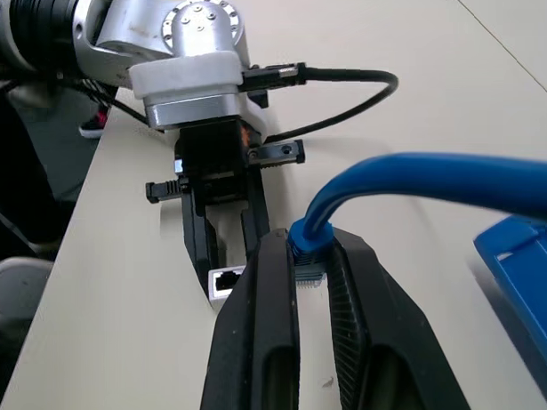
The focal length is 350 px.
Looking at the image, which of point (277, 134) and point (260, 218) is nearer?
point (260, 218)

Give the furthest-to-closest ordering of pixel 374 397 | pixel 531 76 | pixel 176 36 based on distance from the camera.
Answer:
pixel 531 76 > pixel 176 36 > pixel 374 397

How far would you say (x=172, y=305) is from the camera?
0.20 meters

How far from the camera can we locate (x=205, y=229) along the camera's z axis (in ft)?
0.66

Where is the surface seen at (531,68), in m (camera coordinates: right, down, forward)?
(0.247, -0.131, 0.334)

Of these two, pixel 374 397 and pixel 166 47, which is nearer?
pixel 374 397

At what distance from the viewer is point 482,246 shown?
0.19m

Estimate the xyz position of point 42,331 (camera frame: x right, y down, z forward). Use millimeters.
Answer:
(-137, 75, 202)

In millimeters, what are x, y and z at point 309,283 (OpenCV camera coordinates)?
(11, 24, 107)

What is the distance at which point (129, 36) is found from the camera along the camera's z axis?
20.9cm

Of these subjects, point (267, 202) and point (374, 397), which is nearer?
point (374, 397)

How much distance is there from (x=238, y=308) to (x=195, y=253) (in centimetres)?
13.0

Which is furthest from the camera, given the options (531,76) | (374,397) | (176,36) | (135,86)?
(531,76)

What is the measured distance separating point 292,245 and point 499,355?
0.550 ft

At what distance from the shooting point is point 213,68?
5.71 inches

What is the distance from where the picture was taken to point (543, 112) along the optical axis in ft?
0.97

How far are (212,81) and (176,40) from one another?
0.09m

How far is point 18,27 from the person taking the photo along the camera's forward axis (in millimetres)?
219

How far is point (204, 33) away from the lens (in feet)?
0.68

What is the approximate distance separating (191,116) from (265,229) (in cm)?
7.0

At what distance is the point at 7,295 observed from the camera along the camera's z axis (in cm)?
32.4

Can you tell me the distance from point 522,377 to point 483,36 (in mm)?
345

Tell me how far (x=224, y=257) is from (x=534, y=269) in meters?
0.17
